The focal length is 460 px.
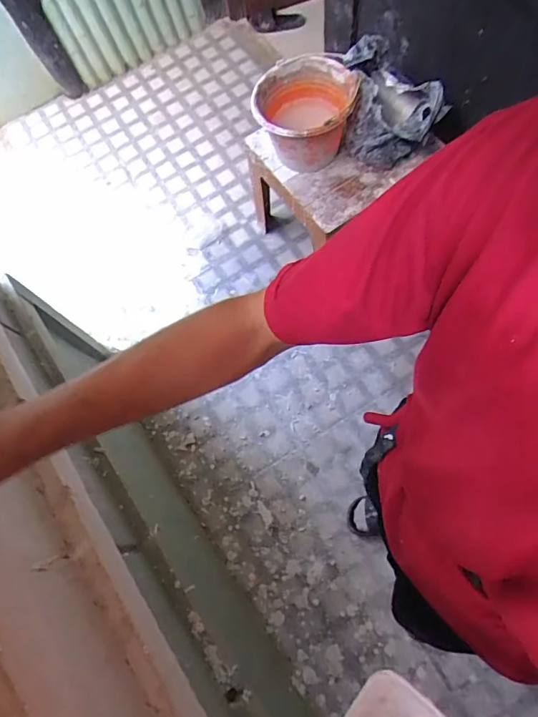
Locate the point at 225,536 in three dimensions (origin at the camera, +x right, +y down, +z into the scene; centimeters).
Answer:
(-13.9, 57.1, 149.1)

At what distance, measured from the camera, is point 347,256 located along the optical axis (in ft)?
1.072

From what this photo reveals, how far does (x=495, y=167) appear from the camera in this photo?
0.226 metres

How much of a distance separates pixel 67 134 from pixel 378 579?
217.6 centimetres

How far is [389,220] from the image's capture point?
0.292 meters

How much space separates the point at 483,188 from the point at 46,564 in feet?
2.317

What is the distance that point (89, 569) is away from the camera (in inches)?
28.43

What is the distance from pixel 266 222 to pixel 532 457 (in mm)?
1659

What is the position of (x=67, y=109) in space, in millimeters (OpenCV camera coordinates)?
(-892, -1101, 2057)

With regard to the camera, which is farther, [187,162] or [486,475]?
[187,162]

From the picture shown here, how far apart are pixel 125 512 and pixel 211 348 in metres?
0.738

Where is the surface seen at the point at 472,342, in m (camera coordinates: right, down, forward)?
(0.115, -0.009, 0.261)

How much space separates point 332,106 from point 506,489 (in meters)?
1.420

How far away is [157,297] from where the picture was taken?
1804 mm

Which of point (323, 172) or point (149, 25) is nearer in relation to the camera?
point (323, 172)

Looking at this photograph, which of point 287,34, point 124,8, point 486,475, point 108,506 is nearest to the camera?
point 486,475

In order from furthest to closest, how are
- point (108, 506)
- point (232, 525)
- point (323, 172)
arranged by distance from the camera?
point (232, 525) > point (323, 172) > point (108, 506)

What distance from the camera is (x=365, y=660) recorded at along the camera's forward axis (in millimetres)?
1314

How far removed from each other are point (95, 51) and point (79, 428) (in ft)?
7.263

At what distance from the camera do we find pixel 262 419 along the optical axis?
5.333ft

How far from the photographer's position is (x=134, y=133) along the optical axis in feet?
6.745

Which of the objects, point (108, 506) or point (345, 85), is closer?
point (108, 506)

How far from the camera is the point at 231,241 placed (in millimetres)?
1889
